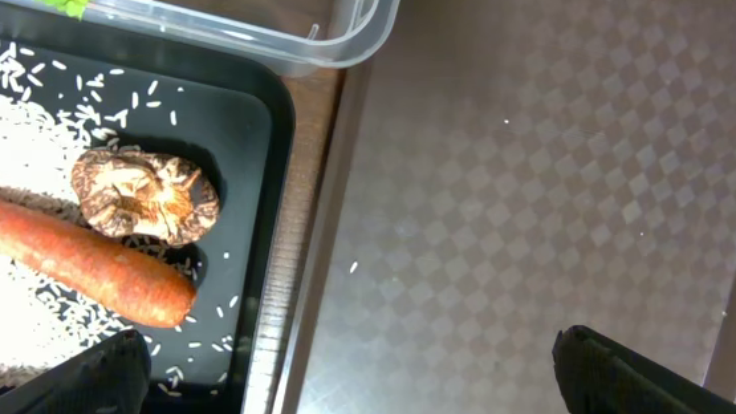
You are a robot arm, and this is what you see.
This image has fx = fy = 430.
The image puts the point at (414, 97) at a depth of 23.2 centimeters.
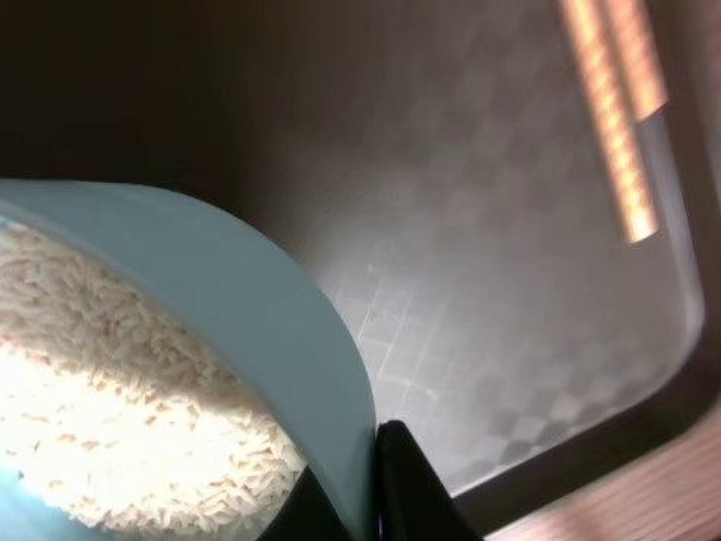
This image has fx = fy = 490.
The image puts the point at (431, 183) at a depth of 16.5 centimeters.
